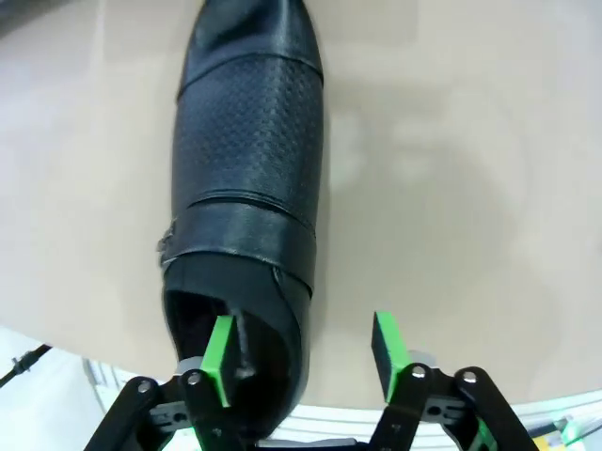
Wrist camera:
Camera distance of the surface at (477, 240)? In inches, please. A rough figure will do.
Roughly 8 in.
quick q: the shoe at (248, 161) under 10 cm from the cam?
nope
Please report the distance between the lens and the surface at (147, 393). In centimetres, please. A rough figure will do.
9 cm or so.
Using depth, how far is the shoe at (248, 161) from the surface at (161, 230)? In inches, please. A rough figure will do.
They're about 5 in apart.
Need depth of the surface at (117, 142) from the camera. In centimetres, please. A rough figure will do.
It's 22 cm away.
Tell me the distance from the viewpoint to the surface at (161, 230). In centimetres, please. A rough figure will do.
24 cm.
